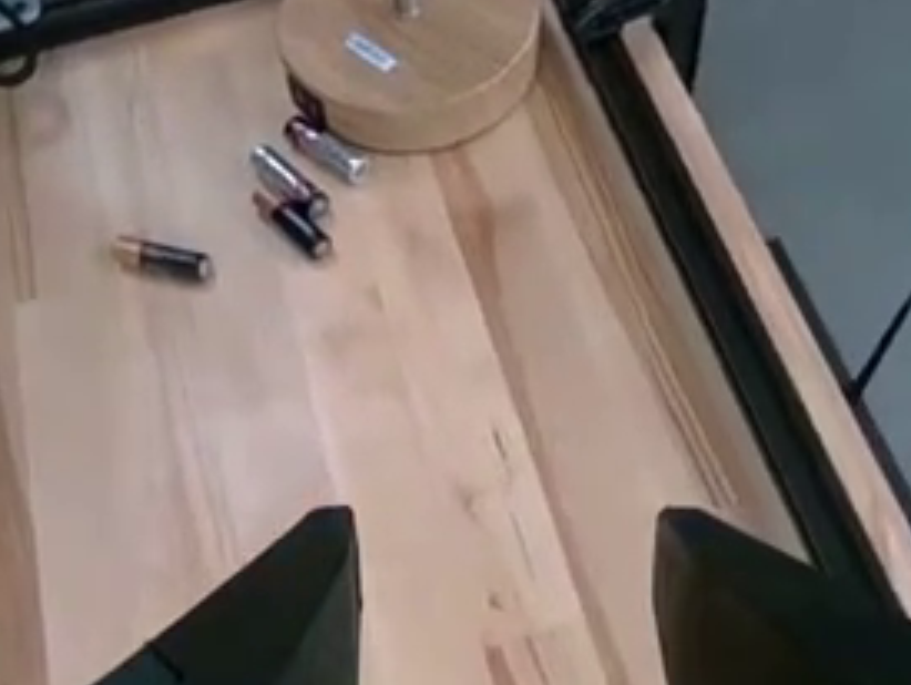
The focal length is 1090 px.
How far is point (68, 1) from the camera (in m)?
0.625
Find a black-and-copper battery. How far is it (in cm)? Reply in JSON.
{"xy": [177, 264], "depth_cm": 53.5}
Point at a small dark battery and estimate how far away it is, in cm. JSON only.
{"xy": [287, 217], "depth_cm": 54.1}
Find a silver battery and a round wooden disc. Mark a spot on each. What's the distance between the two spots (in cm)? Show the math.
Silver battery: at (317, 144), depth ≈ 56.2 cm
Round wooden disc: at (413, 81), depth ≈ 54.9 cm
Gap across the image ≈ 5.8 cm
Depth gap = 56.2 - 54.9 = 1.3 cm
Straight-line distance = √(gap across the image² + depth gap²) = √(5.8² + 1.3²) = 5.9 cm
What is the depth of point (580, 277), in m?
0.522
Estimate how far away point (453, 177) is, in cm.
55.7
